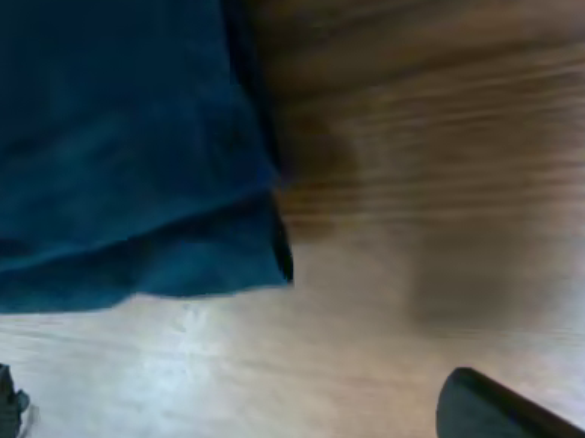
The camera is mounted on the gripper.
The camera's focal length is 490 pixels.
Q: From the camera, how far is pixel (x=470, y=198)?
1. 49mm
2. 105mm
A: 2
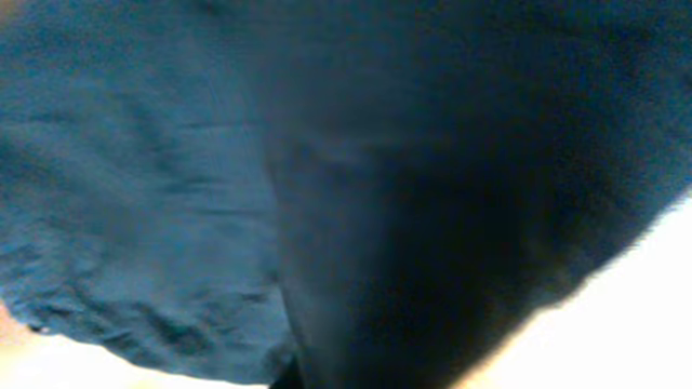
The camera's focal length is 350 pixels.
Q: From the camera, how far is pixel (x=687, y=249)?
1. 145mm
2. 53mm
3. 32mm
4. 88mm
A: 1
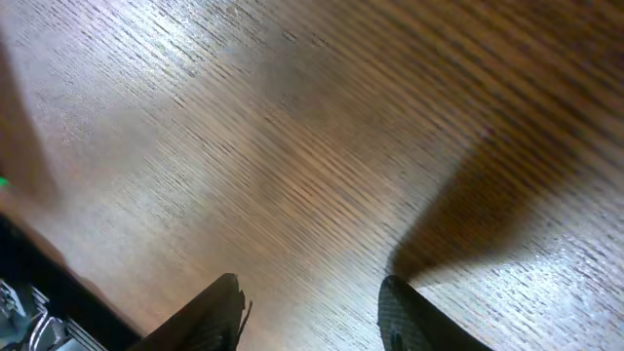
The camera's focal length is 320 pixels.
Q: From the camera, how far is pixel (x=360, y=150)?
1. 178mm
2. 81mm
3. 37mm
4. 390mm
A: 2
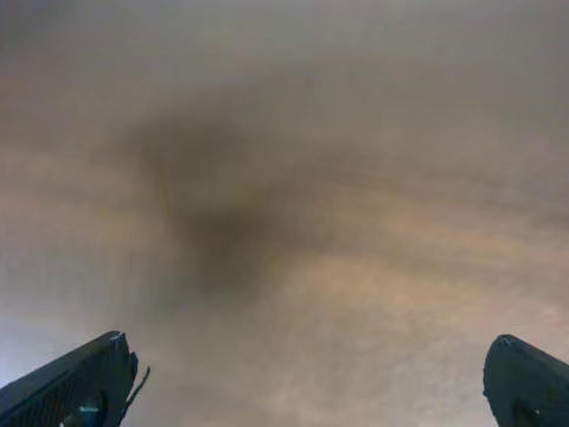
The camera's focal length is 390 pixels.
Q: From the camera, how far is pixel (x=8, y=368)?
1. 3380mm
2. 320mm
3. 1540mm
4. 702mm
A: 2
